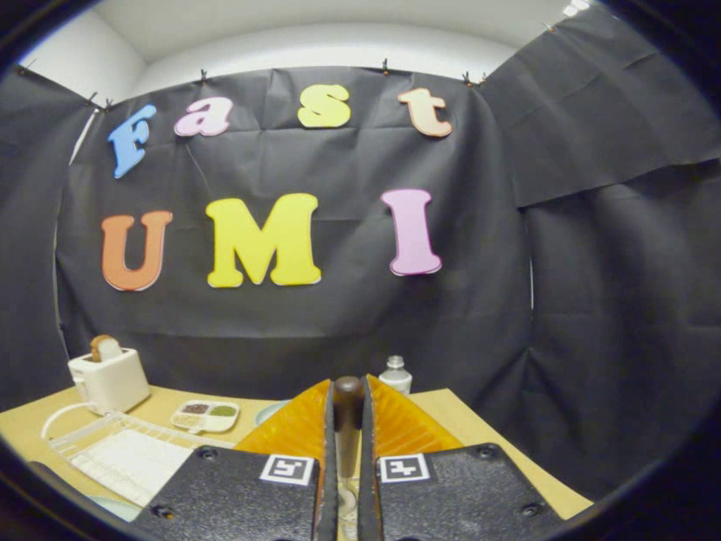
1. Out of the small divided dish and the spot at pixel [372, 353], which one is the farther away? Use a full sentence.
Of the small divided dish and the spot at pixel [372, 353], the one farther from the camera is the spot at pixel [372, 353].
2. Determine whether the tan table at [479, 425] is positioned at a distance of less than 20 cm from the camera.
no
